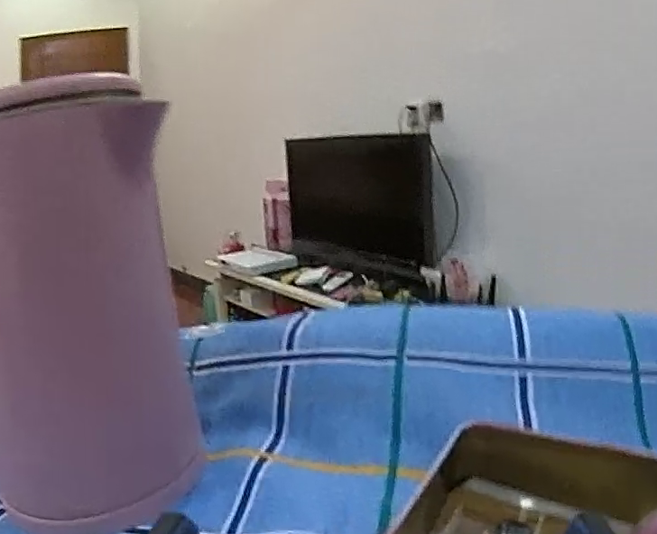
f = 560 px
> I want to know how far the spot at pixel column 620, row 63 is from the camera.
I'd estimate 126.0 cm.
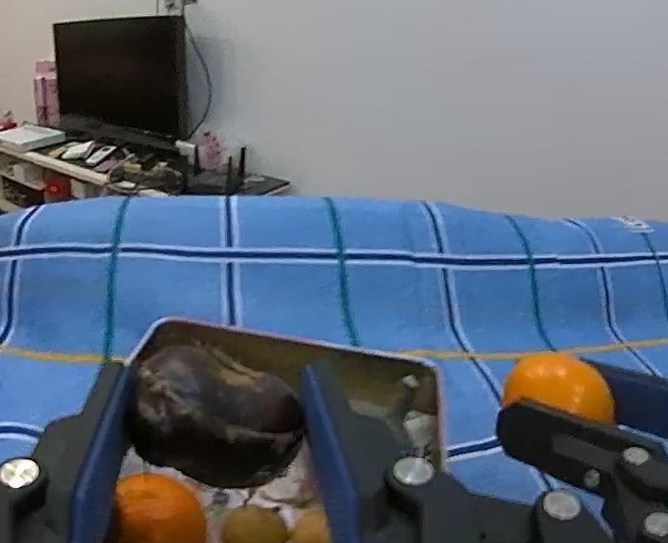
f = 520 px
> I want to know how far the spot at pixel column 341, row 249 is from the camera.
I'd estimate 36.4 cm.
